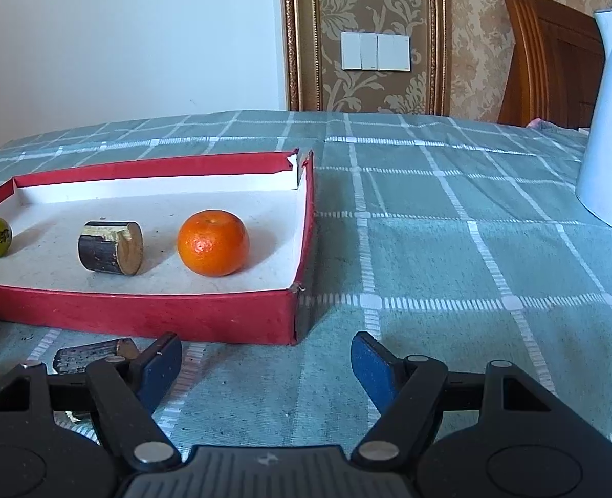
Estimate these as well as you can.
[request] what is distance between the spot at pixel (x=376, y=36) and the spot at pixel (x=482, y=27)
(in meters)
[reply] 0.363m
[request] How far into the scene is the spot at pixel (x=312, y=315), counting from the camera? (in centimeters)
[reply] 20.4cm
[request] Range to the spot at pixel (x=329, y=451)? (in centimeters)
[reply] 5.7cm
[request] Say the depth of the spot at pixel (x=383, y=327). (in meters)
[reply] 0.196m
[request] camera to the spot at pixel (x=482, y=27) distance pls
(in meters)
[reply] 0.854m
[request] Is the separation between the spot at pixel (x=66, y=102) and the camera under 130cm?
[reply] yes
